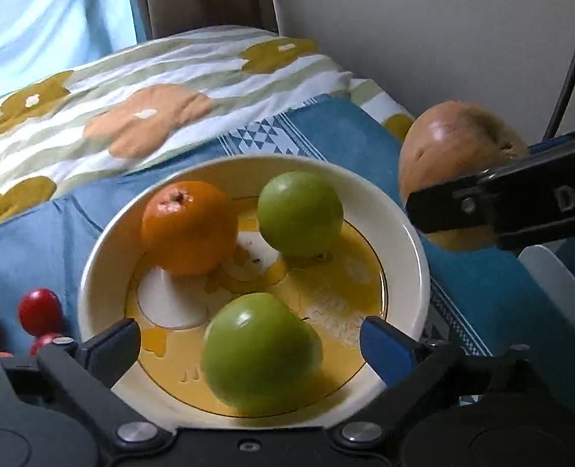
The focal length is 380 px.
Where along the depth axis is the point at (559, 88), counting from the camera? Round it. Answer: approximately 0.52 meters
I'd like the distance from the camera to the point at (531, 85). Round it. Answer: approximately 0.58 meters
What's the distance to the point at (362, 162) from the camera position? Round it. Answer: approximately 0.31 meters
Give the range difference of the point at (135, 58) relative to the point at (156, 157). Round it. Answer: approximately 0.29 meters
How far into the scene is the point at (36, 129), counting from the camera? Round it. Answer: approximately 0.77 meters
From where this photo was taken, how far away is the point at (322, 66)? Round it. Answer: approximately 0.80 meters
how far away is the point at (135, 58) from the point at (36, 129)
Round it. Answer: approximately 0.37 meters
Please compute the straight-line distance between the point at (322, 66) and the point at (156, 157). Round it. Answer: approximately 0.42 meters
